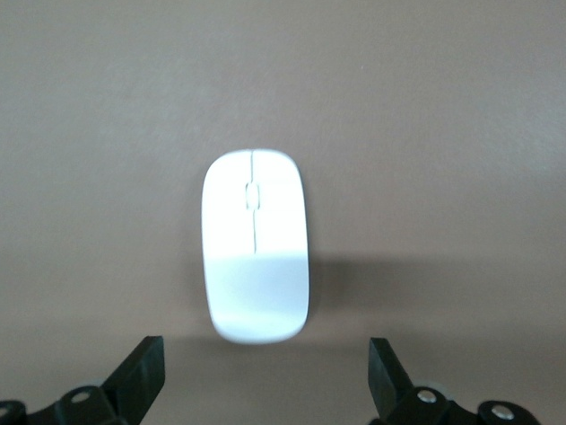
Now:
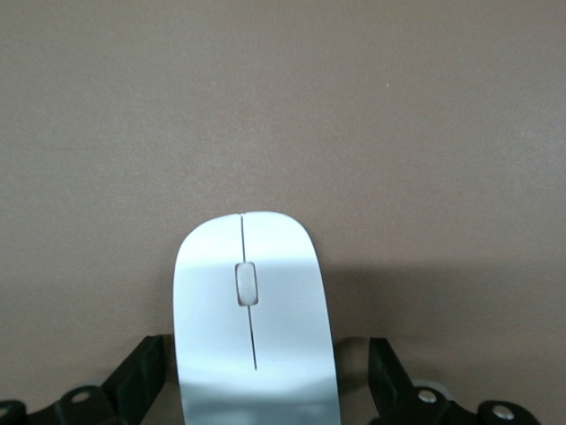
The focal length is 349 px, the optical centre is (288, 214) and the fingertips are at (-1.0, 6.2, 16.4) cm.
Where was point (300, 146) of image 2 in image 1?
[297, 107]
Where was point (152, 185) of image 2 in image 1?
[187, 127]
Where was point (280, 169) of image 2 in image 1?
[280, 123]
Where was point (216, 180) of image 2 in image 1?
[233, 127]
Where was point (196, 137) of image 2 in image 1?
[221, 95]
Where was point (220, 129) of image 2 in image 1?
[238, 90]
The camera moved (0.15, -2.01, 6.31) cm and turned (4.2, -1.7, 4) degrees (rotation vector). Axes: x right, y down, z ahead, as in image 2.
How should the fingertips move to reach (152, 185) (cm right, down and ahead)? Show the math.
Same point in image 1: (187, 127)
Lens distortion: small
Without the rotation = (187, 127) rotated by (-4.2, 1.7, -4) degrees = (195, 161)
Parallax in x = 195 - 152 = 43 px
Pixels from centre = 195 - 288 = -93 px
Depth = (focal length * move right - pixels from centre * move ahead) / parallax = (349 * 0.15 - (-93) * 6.31) / 43 = (52.35 - (-586.83)) / 43 = 639.18 / 43 = 14.9 cm
Right of the camera = (x - centre x) * depth / focal length = (152 - 288) * 14.9 / 349 = -5.8 cm
Down from the camera = (y - centre y) * depth / focal length = (185 - 214) * 14.9 / 349 = -1.2 cm
From the fingertips = (right, down, depth) - fingertips = (-5.8, -1.2, 14.9) - (-1.0, 6.2, 16.4) = (-4.8, -7.4, -1.5) cm
Is that point where the fingertips would close? no
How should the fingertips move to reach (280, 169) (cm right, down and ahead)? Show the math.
Same point in image 1: (280, 123)
Lens distortion: small
Without the rotation = (280, 123) rotated by (-4.2, 1.7, -4) degrees = (285, 150)
Parallax in y = 150 - 169 = -19 px
Pixels from centre = 150 - 214 = -64 px
Depth = (focal length * move down - pixels from centre * move ahead) / parallax = (349 * (-2.01) - (-64) * 6.31) / (-19) = (-701.49 - (-403.84)) / (-19) = -297.65 / (-19) = 15.7 cm
Right of the camera = (x - centre x) * depth / focal length = (280 - 288) * 15.7 / 349 = -0.4 cm
Down from the camera = (y - centre y) * depth / focal length = (169 - 214) * 15.7 / 349 = -2.0 cm
From the fingertips = (right, down, depth) - fingertips = (-0.4, -2.0, 15.7) - (-1.0, 6.2, 16.4) = (0.6, -8.2, -0.7) cm
Is that point where the fingertips would close? no
